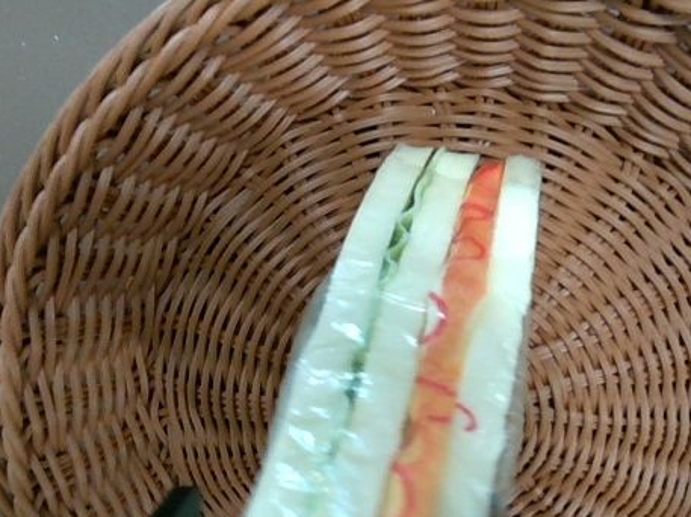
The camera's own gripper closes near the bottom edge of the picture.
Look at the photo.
Q: The sandwich at 407,402, left of the hand or right of it?
1: right
2: left
A: 1
Q: up or down in the picture so the gripper points at the sandwich at 407,402
1: up
2: down
A: 1
